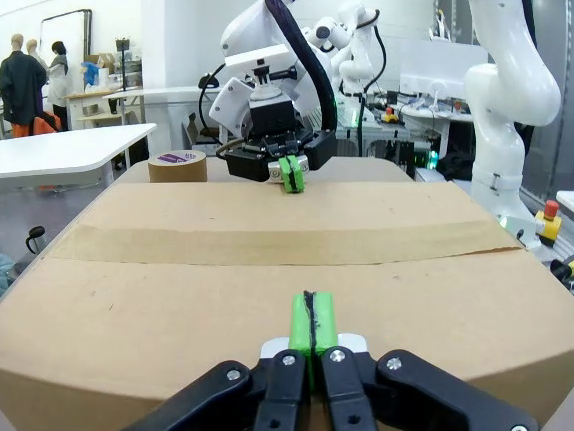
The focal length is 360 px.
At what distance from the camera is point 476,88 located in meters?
0.639

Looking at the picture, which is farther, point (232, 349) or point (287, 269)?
point (287, 269)

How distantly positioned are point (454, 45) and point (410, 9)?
3.428 metres

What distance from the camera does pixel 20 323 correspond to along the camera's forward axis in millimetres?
142

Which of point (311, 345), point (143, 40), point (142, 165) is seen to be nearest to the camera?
point (311, 345)

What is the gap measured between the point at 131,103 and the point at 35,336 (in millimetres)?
4166

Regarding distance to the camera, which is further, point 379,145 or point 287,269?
point 379,145

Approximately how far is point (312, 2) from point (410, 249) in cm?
501.5

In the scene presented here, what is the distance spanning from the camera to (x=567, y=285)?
548mm

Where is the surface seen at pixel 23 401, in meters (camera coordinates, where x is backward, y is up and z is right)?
(-0.122, -0.089, -0.125)

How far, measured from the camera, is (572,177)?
2.794 meters

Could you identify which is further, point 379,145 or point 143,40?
point 143,40

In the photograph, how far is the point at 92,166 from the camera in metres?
0.840

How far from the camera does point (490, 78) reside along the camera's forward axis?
58.6 cm

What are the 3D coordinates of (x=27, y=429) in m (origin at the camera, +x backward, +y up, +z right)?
(-0.132, -0.115, -0.138)

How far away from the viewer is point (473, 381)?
126mm

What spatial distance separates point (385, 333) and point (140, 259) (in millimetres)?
144

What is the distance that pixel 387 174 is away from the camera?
72.4 cm

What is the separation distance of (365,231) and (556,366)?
0.149 m

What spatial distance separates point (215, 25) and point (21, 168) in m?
4.525

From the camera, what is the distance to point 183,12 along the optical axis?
3852mm

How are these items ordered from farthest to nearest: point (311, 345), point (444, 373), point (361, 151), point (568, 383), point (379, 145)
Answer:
point (379, 145) > point (361, 151) > point (568, 383) > point (311, 345) > point (444, 373)

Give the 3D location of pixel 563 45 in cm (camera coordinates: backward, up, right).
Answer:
(-247.0, 163.5, 267.3)
